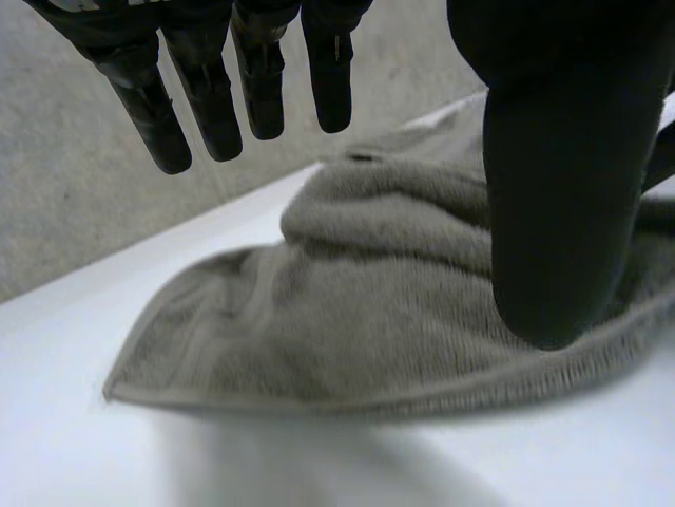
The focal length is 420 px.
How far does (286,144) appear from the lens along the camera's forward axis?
0.741 m

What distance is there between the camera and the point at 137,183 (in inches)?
24.59

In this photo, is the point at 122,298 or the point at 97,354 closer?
the point at 97,354

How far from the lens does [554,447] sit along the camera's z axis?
228mm

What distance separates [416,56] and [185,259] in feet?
2.058

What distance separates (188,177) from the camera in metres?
0.662

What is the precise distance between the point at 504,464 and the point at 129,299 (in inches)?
17.45

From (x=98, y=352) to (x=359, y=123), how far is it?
1.980 ft

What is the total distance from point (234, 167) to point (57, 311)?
0.337 m

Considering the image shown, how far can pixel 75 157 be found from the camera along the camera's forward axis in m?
0.575

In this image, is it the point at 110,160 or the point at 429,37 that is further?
the point at 429,37

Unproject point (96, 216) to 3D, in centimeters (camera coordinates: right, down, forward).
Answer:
(-35.5, -6.0, 60.4)

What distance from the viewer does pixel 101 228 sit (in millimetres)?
611

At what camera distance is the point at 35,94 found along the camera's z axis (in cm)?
53.7

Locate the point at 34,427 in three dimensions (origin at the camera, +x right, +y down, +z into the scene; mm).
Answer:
(-258, 144, 348)

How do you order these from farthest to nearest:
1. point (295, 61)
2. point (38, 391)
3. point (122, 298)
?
point (295, 61), point (122, 298), point (38, 391)

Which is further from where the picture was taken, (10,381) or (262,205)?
(262,205)

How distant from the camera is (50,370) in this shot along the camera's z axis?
410mm

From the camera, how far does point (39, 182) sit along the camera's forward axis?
559 mm

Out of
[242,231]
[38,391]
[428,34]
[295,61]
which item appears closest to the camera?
[38,391]

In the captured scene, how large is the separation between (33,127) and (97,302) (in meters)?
0.254

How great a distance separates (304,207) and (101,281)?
0.404 metres

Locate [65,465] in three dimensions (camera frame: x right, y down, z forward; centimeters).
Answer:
(-20.6, 15.7, 31.0)
